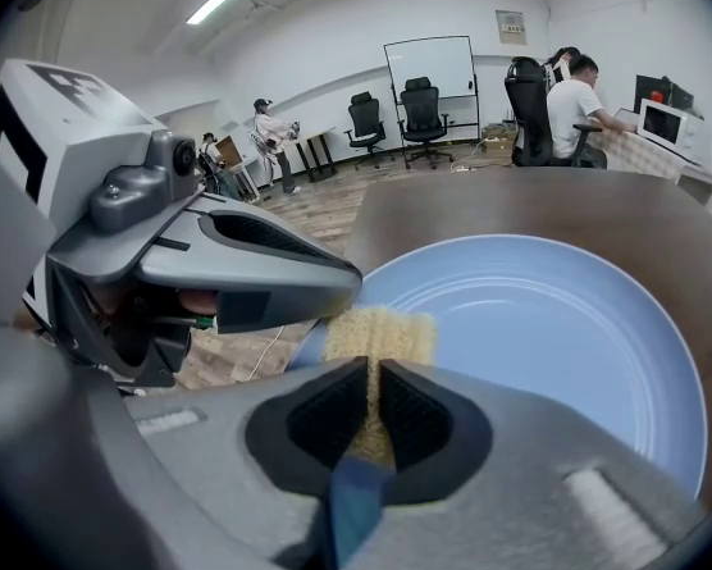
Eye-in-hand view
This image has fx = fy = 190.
Q1. Distance of the yellow sponge at pixel 378,331 from the lens?
A1. I'd estimate 0.120m.

Q2. How much farther than the point at 306,281 is the point at 439,247 from the camera?
A2. 0.044m behind.

Q3. Depth of the point at 383,370 from the viewer?
A3. Around 0.101m.

Q4. Judge whether the point at 300,310 lies more than 0.2m away from the camera.
A4. No

Q5. Need depth of the point at 479,258 from the camera.
A5. Approximately 0.131m.

